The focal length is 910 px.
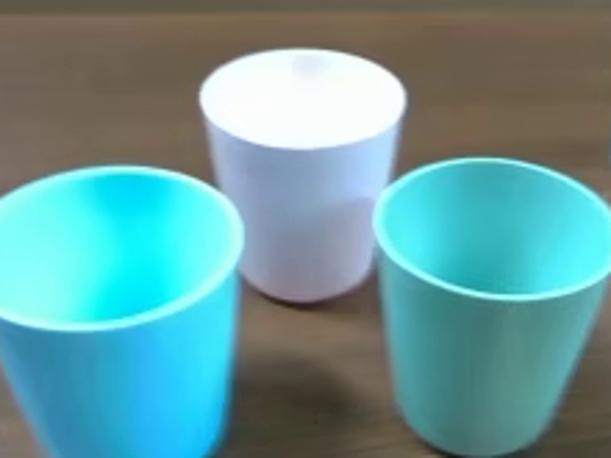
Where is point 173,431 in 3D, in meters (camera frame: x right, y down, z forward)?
(-0.038, 0.061, 0.290)

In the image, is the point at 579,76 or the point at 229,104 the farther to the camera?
the point at 579,76

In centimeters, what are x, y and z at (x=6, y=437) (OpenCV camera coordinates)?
(-9.6, 6.9, 32.9)

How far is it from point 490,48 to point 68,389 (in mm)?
394

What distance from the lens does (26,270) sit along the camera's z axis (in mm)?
306

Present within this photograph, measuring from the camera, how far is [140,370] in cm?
26.3

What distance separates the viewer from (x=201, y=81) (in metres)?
0.54

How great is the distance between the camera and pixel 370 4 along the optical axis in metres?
0.62

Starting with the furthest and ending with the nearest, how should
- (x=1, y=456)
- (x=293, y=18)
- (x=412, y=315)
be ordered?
1. (x=293, y=18)
2. (x=1, y=456)
3. (x=412, y=315)

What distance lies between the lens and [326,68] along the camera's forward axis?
15.03 inches

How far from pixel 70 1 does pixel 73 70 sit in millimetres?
82

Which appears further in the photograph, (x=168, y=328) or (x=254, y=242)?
(x=254, y=242)

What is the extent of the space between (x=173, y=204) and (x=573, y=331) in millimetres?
135

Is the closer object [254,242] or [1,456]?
[1,456]

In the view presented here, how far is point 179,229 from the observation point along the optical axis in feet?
1.02

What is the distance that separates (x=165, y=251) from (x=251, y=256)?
5.6cm

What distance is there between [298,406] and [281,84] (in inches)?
5.30

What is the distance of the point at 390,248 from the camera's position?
0.27 metres

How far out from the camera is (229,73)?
1.214ft

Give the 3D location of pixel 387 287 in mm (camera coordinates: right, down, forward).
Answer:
(26, 18, 286)

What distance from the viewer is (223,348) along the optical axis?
0.936 ft

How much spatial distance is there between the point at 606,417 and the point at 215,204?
162 millimetres

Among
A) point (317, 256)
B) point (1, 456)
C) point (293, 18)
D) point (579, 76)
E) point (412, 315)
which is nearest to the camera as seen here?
point (412, 315)
